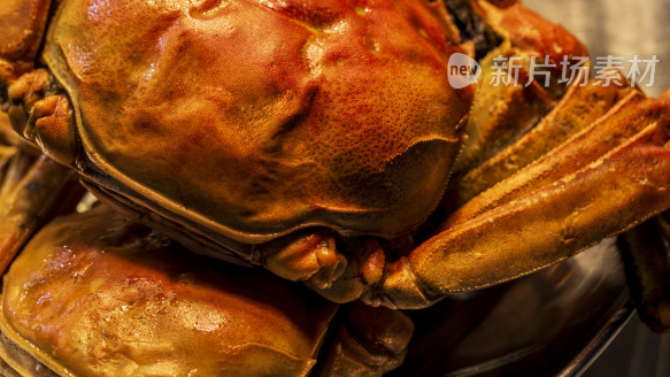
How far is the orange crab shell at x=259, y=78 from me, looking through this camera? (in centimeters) Maybe 19.3 centimeters.
